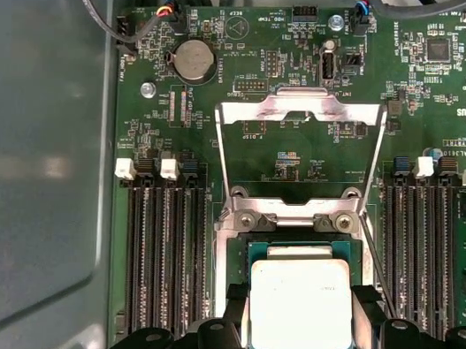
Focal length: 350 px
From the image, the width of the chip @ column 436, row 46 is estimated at 1.2 centimetres.
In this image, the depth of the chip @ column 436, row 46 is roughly 17.6 centimetres.
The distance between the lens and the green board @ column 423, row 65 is 17.6 centimetres.
